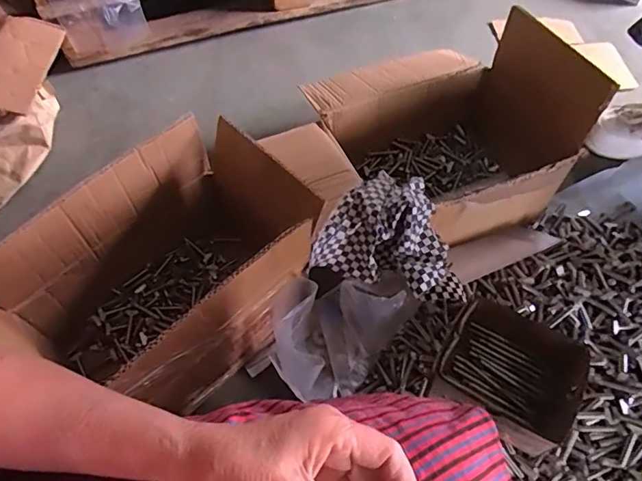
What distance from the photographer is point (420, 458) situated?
34.0cm

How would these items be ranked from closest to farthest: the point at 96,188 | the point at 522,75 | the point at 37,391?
the point at 37,391 < the point at 96,188 < the point at 522,75

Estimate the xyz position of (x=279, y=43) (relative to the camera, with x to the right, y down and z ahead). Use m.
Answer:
(-0.107, -0.504, 1.207)

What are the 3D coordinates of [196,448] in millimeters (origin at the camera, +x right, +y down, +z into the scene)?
(-67, 113, 254)

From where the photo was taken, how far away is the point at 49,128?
3.078 ft

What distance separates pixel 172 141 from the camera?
0.63m

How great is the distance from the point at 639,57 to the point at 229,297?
122.2 cm

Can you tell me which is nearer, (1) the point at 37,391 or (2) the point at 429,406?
(1) the point at 37,391

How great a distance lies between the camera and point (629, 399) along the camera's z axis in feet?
2.12

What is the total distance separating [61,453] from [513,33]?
845 mm

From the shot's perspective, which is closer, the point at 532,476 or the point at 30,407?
the point at 30,407

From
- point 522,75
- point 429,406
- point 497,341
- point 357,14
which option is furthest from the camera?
point 357,14

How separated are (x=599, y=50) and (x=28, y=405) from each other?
134.7 centimetres

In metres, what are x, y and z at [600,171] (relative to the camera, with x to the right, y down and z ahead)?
(0.554, -0.136, 0.963)

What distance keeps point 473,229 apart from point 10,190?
85.8 centimetres

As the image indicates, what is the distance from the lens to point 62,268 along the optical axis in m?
0.62

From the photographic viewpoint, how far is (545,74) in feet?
2.52

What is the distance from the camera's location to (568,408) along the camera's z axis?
1.807ft

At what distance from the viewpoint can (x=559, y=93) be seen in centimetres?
74.9

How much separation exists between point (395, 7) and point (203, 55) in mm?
505

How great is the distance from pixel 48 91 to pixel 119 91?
0.658 feet

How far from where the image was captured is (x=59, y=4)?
979 mm

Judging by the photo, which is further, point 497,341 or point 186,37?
point 186,37
